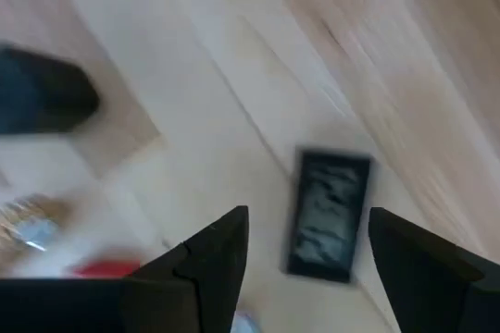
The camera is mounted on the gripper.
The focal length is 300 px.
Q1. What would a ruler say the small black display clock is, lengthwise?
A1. ~6.1 cm

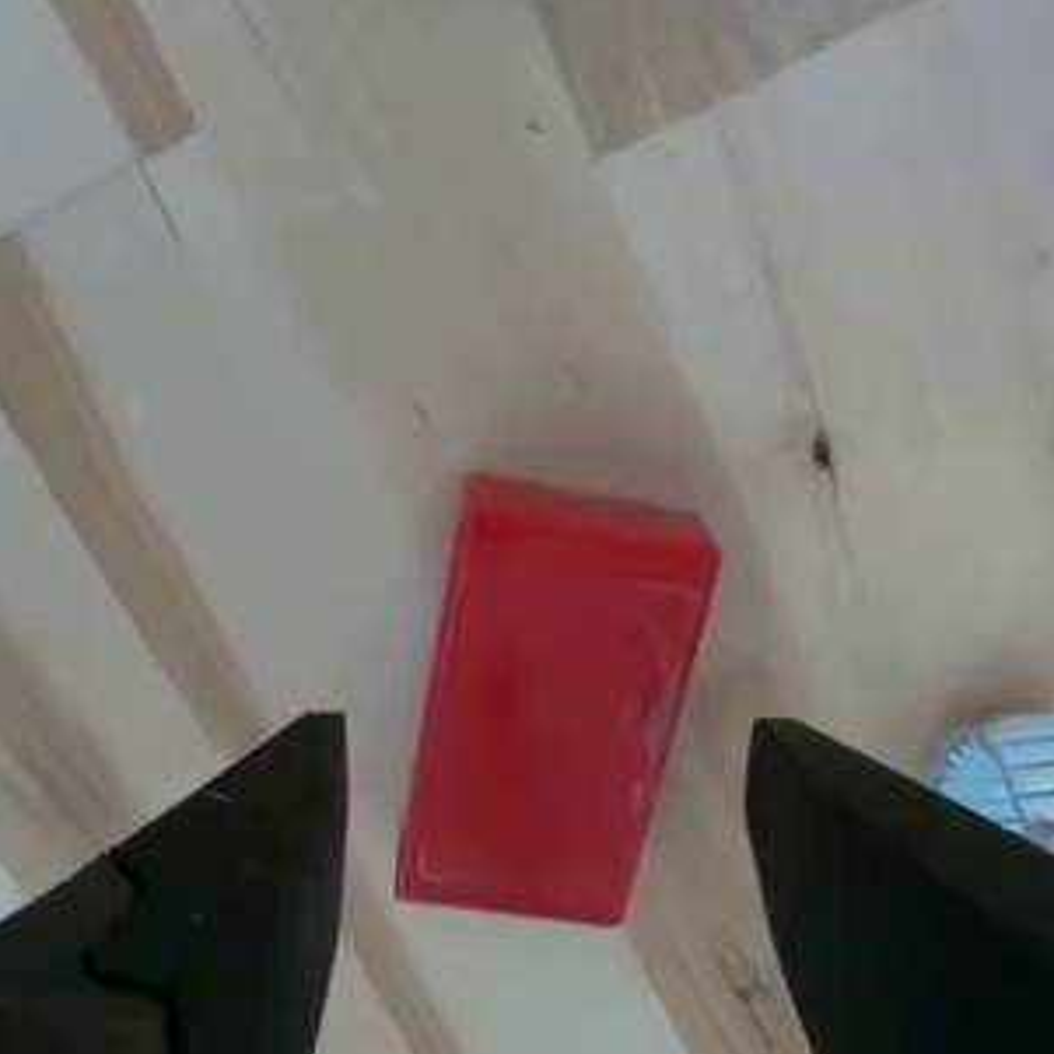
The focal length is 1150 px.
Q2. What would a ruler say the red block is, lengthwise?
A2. ~6.2 cm

